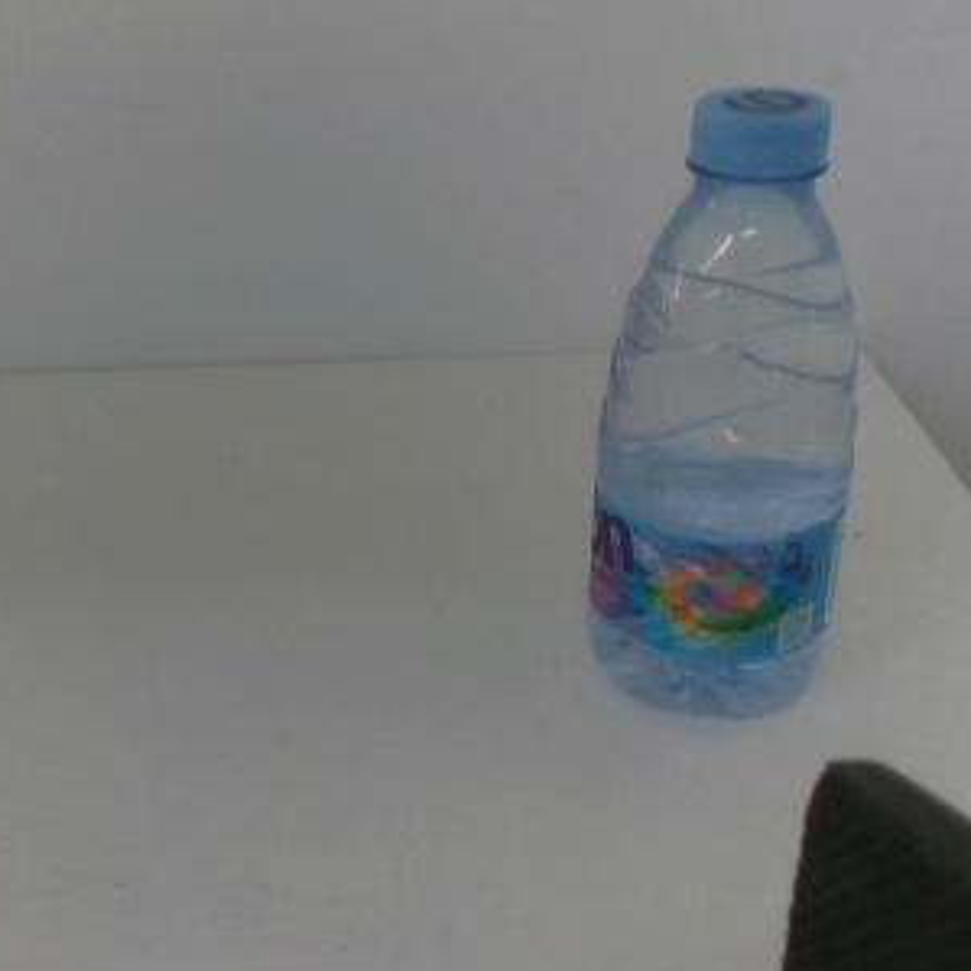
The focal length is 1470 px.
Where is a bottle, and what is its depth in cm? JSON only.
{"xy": [729, 404], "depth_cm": 36.1}
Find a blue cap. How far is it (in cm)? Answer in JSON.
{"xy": [764, 125], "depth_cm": 33.2}
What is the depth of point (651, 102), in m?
0.589
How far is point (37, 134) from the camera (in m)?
0.608
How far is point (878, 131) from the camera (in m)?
0.589
